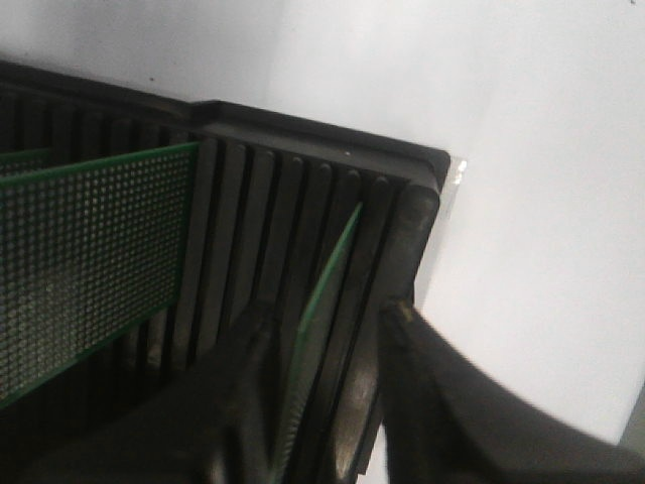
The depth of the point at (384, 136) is 19 centimetres.
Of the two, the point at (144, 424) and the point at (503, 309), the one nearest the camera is the point at (144, 424).
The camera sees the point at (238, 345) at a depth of 10 centimetres.
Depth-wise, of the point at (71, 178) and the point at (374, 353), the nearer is the point at (71, 178).
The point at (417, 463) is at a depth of 9 centimetres.
